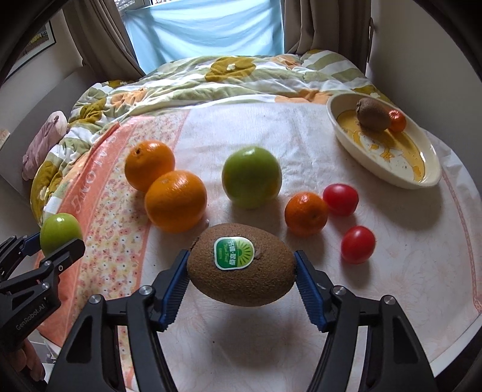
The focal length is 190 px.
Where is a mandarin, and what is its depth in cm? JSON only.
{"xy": [306, 214], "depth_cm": 13.6}
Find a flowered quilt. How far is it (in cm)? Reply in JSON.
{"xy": [210, 78], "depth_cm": 71.1}
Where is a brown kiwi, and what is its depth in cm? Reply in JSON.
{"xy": [241, 280], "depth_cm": 8.6}
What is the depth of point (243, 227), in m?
0.103
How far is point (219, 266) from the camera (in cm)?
8.8
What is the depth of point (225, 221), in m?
0.172
